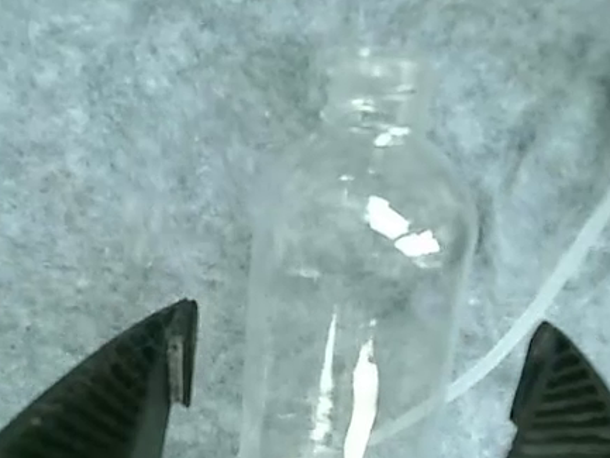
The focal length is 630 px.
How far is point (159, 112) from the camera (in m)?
0.13
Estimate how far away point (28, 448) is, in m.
0.09
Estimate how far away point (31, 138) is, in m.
0.13
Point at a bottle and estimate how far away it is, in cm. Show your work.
Location: (365, 227)
Edge pixels: (249, 290), (456, 304)
Size in the image = √((456 − 249)² + (304 − 290)²) = 207 px
Physical size ≈ 4.8 cm
Depth = focal length × physical size / size in the image = 630 × 4.8 / 207 = 14.6 cm
